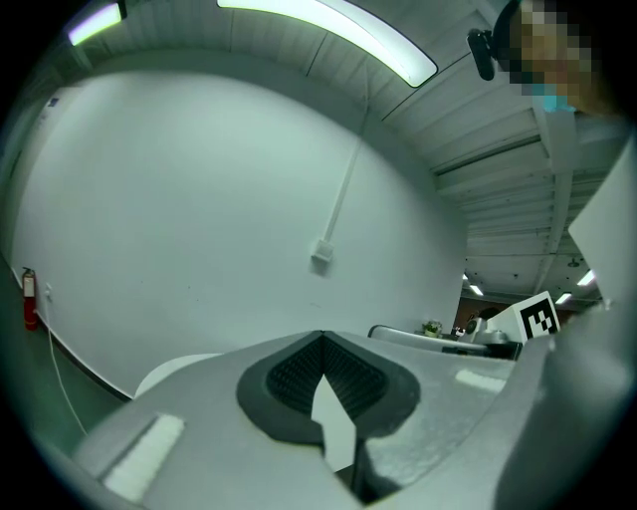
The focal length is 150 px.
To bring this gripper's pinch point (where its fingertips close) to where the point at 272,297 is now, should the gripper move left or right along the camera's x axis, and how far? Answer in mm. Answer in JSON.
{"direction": "left", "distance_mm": 216}

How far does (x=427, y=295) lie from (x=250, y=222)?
134.7 centimetres

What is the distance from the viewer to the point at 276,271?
641mm

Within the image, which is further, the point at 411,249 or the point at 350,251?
the point at 411,249

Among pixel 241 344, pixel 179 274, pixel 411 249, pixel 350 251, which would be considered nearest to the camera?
pixel 179 274

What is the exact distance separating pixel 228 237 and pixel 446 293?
1792 millimetres

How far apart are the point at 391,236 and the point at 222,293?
971mm

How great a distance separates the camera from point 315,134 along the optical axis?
726 mm

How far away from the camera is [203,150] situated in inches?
20.39

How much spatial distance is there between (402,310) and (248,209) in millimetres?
1111

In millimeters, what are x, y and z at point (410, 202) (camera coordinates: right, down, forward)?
(680, -394, 992)

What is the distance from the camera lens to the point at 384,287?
0.869m

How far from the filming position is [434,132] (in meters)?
0.833

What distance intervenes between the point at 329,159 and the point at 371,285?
2.459 ft

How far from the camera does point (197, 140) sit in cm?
50.2

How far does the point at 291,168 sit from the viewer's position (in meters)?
0.674

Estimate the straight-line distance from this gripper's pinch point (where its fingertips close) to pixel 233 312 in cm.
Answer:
61.9

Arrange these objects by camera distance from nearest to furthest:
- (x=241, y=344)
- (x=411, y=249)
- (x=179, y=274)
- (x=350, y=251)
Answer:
1. (x=179, y=274)
2. (x=241, y=344)
3. (x=350, y=251)
4. (x=411, y=249)

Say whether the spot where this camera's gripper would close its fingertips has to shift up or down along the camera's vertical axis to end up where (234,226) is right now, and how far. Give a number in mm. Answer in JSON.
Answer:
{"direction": "up", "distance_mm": 175}

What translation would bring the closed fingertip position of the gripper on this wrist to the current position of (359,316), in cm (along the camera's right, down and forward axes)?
(21.8, 29.1, 68.8)

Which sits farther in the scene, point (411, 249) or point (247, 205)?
point (411, 249)

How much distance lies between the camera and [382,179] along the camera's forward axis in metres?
0.890

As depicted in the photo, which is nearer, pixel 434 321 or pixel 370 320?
pixel 370 320

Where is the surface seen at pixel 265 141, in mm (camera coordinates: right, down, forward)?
(-273, -571, 627)

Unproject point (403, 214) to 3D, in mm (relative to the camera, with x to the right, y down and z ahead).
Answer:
(587, -284, 953)

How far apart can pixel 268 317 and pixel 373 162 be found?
3.577 feet

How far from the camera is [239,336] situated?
1.861 ft
